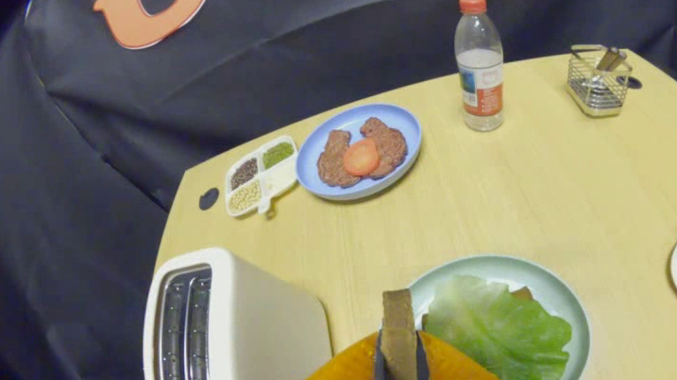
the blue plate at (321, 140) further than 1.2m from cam No
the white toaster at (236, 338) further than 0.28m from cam No
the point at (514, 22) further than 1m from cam No
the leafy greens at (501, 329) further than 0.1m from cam Yes
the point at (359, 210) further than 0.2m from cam Yes
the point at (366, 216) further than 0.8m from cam No
